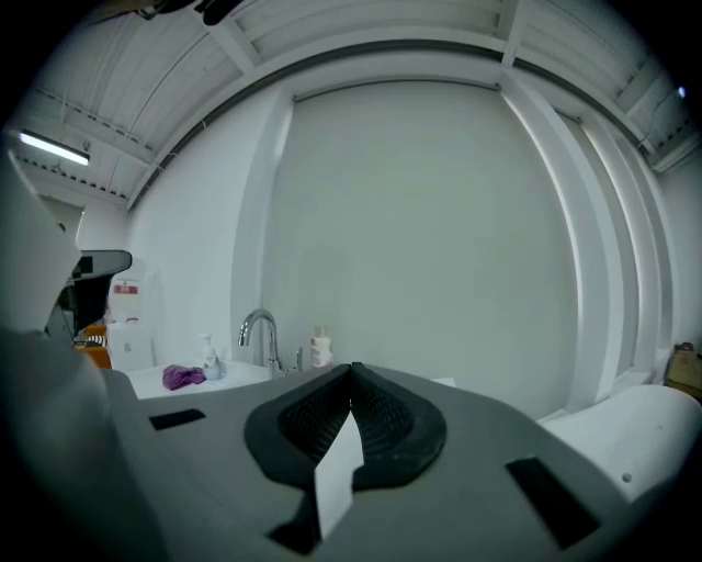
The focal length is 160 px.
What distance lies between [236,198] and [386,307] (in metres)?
0.773

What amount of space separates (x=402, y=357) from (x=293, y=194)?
32.47 inches

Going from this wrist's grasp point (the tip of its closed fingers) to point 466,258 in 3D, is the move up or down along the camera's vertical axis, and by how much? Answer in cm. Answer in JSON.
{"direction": "up", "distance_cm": 13.8}

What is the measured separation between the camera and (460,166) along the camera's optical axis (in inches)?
21.49

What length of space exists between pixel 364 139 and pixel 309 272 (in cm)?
69.0

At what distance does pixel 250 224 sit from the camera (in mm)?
638

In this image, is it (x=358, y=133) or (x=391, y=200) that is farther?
(x=358, y=133)

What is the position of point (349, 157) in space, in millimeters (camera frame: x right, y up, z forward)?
(-13, 577, 659)

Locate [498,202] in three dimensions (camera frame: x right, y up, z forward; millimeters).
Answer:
(591, 323, 500)

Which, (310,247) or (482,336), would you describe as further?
(310,247)

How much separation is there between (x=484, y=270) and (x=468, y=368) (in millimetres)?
349

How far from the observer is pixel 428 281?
21.19 inches

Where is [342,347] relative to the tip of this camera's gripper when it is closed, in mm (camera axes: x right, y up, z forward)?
(-27, -183, 469)

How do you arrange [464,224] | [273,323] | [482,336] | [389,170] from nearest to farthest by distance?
[273,323]
[482,336]
[464,224]
[389,170]

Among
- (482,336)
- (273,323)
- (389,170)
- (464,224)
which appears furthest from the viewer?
(389,170)

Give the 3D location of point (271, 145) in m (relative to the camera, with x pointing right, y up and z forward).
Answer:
(-0.445, 0.755, 0.704)

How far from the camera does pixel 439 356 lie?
500 millimetres

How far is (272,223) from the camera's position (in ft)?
2.339

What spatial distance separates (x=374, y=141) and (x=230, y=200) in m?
0.718

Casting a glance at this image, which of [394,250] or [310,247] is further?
[310,247]

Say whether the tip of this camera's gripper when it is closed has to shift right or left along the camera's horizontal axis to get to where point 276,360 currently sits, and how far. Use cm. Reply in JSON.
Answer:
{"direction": "left", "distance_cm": 20.4}

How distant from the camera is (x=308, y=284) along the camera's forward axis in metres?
0.632

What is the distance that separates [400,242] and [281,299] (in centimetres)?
52.3

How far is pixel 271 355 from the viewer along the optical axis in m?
0.418

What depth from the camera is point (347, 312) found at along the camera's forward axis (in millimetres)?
587

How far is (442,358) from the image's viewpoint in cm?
49.7

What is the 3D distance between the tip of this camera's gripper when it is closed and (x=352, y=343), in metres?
0.492
